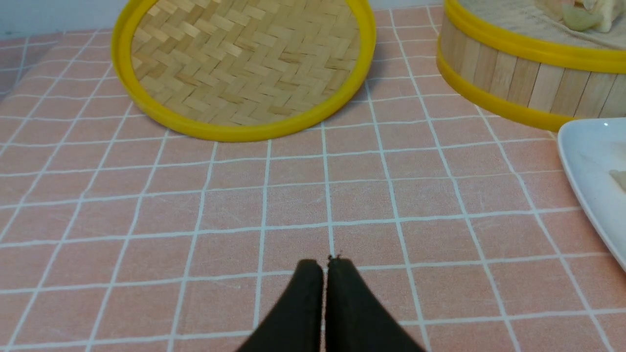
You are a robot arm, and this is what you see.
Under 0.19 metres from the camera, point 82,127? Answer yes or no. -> no
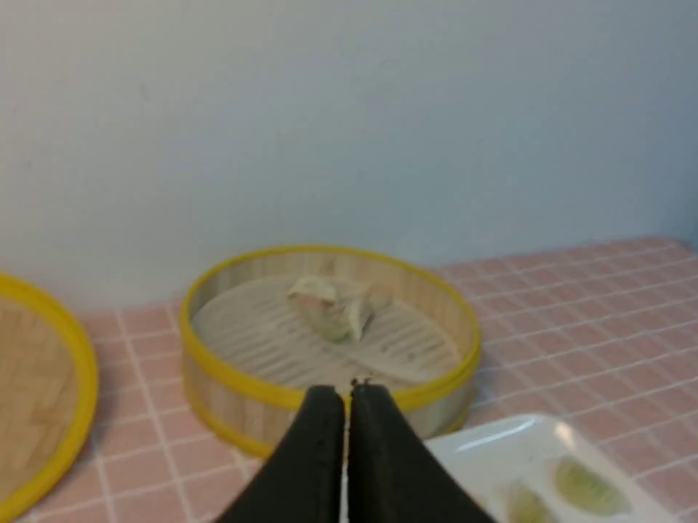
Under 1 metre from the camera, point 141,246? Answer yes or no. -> yes
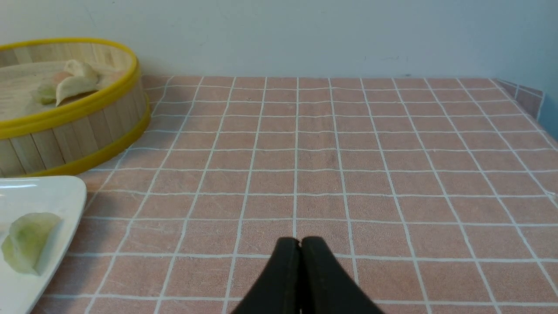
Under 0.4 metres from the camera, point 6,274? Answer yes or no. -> yes
